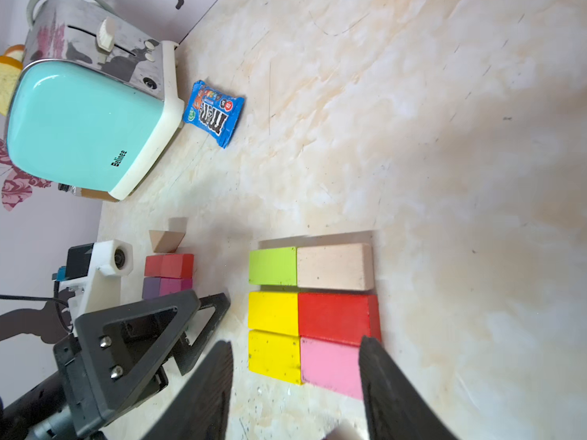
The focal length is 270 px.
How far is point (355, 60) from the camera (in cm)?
23.3
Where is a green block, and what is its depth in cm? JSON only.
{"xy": [270, 263], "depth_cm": 23.9}
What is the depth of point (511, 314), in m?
0.139
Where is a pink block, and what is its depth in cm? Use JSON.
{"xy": [328, 360], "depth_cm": 18.6}
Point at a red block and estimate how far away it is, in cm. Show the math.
Location: (336, 317)
Edges: (298, 318), (379, 319)
Apparent size = √((379 - 298)² + (319 - 318)²) = 81 px
Real size ≈ 6.1 cm
Distance from the camera = focal length · real size / apparent size = 270 · 6.1 / 81 = 20.3 cm
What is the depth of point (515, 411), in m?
0.132
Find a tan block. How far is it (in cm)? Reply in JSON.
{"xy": [333, 266], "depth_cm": 19.7}
